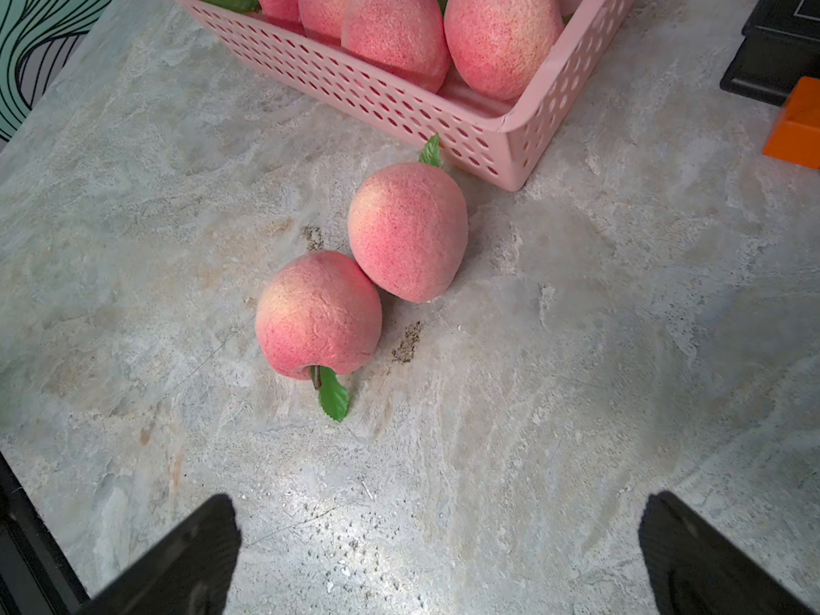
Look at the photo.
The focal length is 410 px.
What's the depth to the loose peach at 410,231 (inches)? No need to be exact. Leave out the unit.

9

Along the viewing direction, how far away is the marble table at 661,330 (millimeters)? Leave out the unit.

230

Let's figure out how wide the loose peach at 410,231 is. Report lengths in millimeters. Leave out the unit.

72

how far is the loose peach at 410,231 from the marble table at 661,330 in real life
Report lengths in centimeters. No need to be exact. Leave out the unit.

15

